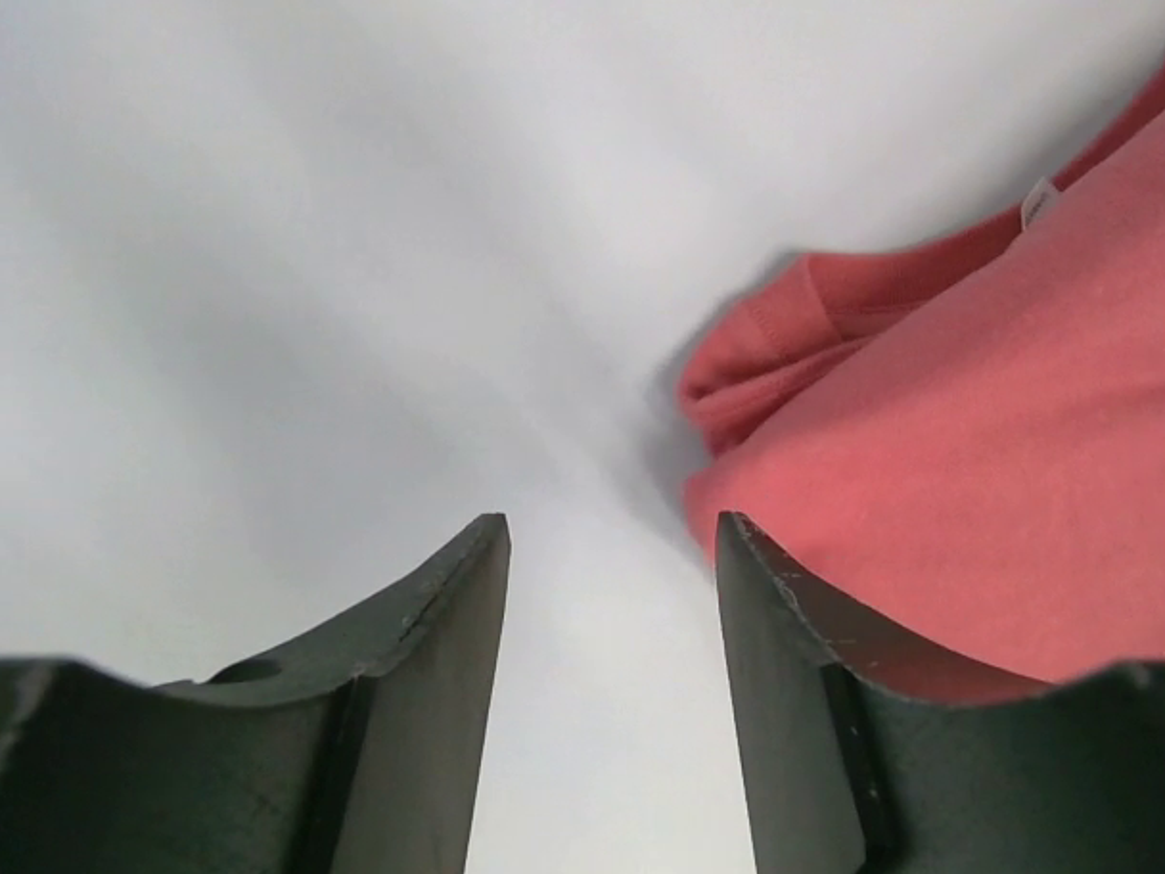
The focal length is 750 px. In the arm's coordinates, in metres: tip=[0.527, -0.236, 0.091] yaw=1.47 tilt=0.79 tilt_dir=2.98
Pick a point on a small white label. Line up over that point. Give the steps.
Small white label: at (1043, 196)
Where the gripper would land: (597, 480)
Error right in the image ≈ 0.128 m
Error up in the image ≈ 0.081 m
Image right, in the arm's axes = (cos(yaw), sin(yaw)) = (cos(1.47), sin(1.47)) = (0.101, 0.995)
Image up, in the arm's axes = (-sin(yaw), cos(yaw)) = (-0.995, 0.101)
Move = error right × image right + error up × image up = 0.128 × (0.101, 0.995) + 0.081 × (-0.995, 0.101) = (-0.068, 0.136) m
Target = tip + move = (0.527, -0.236) + (-0.068, 0.136) = (0.459, -0.100) m
Distance to move = √((-0.068)² + 0.136²) = 0.152 m
Lined up already (within 0.02 m)? 0.152 ≥ 0.02, so no
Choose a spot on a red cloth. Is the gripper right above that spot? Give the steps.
Red cloth: at (970, 422)
Where the gripper would land: (597, 480)
Error right in the image ≈ 0.099 m
Error up in the image ≈ 0.018 m
Image right, in the arm's axes = (cos(yaw), sin(yaw)) = (cos(1.47), sin(1.47)) = (0.101, 0.995)
Image up, in the arm's axes = (-sin(yaw), cos(yaw)) = (-0.995, 0.101)
Move = error right × image right + error up × image up = 0.099 × (0.101, 0.995) + 0.018 × (-0.995, 0.101) = (-0.008, 0.100) m
Target = tip + move = (0.527, -0.236) + (-0.008, 0.100) = (0.519, -0.136) m
Distance to move = √((-0.008)² + 0.100²) = 0.100 m
Lined up (within 0.02 m)? 0.100 ≥ 0.02, so no
